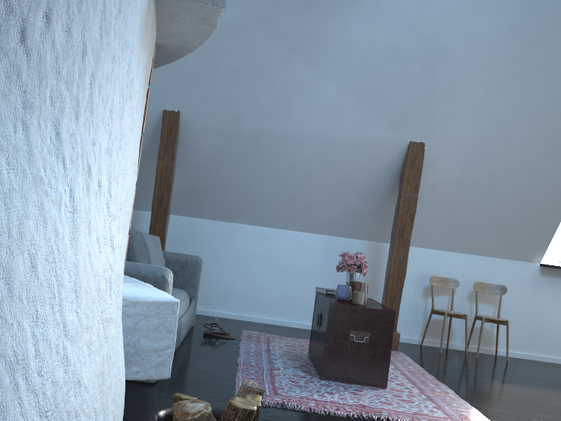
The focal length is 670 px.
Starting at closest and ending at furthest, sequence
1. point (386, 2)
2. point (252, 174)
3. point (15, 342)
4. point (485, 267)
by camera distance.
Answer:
point (15, 342), point (386, 2), point (252, 174), point (485, 267)

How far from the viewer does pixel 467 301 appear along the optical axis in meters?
6.80

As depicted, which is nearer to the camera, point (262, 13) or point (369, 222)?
point (262, 13)

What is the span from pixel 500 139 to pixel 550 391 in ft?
7.04

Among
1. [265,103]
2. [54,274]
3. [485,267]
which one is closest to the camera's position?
[54,274]

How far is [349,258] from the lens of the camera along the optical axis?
4923mm

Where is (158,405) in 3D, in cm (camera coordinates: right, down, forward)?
(-57, 91, 312)

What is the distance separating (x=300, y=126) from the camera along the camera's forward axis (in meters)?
6.00

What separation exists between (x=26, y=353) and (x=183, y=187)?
5.70 meters

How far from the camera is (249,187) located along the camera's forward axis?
21.1ft

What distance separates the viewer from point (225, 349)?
4.88 m

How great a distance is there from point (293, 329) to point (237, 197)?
1.39 m

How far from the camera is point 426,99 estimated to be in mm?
5772

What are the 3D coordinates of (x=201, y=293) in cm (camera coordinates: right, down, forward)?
(-80, 83, 669)

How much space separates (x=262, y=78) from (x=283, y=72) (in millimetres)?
191

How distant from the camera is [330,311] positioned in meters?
4.30

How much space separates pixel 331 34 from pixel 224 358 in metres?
2.72

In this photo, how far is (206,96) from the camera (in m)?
5.86

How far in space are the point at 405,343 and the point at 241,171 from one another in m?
2.33

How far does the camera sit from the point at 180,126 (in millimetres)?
6059

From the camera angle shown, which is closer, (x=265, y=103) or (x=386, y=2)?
(x=386, y=2)

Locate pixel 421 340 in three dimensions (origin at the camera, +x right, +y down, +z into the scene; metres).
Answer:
(1.39, 1.29, 6.75)

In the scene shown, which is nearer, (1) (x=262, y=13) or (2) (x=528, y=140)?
(1) (x=262, y=13)
